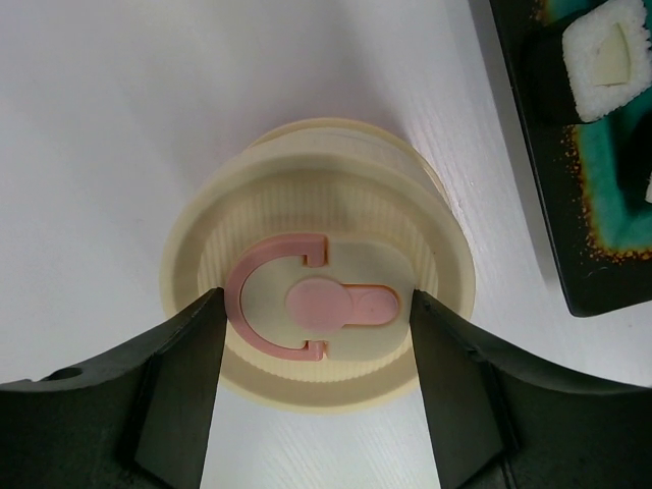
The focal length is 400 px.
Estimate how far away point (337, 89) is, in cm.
19.8
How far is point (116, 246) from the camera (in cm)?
23.7
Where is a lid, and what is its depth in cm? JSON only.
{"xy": [336, 239], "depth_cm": 13.8}
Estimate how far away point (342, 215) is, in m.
0.137
